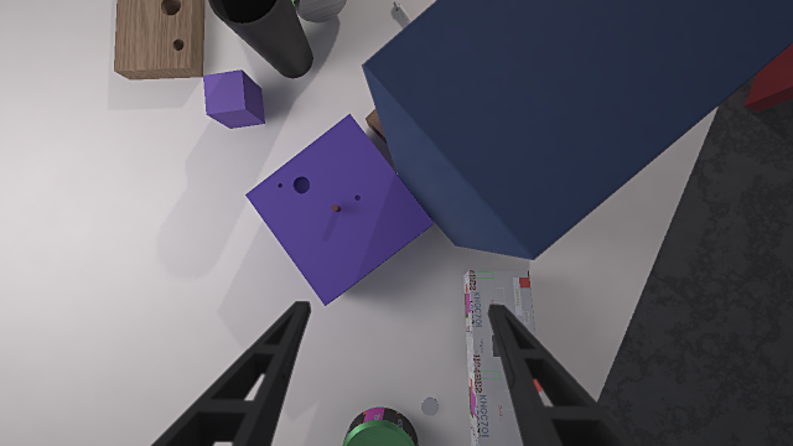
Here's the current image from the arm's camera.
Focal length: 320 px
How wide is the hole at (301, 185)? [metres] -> 0.02 m
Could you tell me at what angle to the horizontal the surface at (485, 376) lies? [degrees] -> 14 deg
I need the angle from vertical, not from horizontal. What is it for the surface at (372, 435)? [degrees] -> 90 deg
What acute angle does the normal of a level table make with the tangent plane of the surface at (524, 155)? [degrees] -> 90 deg
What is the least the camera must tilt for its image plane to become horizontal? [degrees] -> 5 deg
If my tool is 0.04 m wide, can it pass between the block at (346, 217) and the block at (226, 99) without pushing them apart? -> Yes
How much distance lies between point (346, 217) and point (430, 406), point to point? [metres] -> 0.24 m
